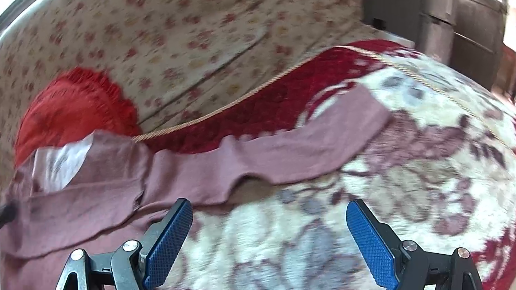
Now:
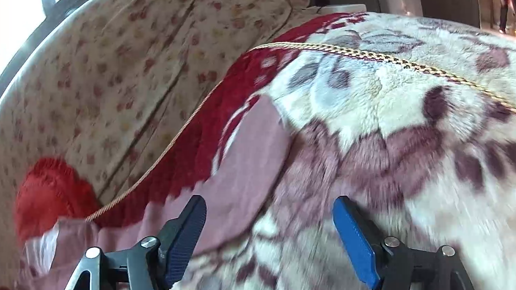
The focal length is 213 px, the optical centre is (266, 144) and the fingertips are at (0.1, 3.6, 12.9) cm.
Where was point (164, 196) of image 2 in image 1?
[237, 134]
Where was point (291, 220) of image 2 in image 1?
[383, 162]
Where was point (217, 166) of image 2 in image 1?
[304, 122]
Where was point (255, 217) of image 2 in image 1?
[347, 160]
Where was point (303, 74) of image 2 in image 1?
[392, 81]
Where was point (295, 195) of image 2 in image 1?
[387, 148]
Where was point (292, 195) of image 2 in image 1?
[385, 148]
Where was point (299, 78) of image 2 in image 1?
[390, 83]
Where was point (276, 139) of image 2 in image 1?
[376, 113]
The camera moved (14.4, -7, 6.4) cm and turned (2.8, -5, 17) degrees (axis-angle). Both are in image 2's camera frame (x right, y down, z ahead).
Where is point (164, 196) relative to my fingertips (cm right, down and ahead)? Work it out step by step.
In image 1: (237, 134)
Lens distortion: too large to triangulate
Depth by eye ≈ 30.1 cm
Right of the camera ≈ -16.1 cm
Down from the camera ≈ 8.2 cm
From the fingertips = (right, down, depth) - fingertips = (-16.1, 8.2, 30.1) - (0.1, 3.6, 12.9) = (-16.2, 4.6, 17.2) cm
Would closing now pinch that exact spot? no
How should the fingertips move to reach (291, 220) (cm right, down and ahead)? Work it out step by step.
In image 1: (383, 162)
Lens distortion: too large to triangulate
Depth by eye ≈ 15.4 cm
Right of the camera ≈ 1.9 cm
Down from the camera ≈ 5.8 cm
From the fingertips = (right, down, depth) - fingertips = (1.9, 5.8, 15.4) - (0.1, 3.6, 12.9) = (1.8, 2.2, 2.5) cm
Would closing now pinch that exact spot? no
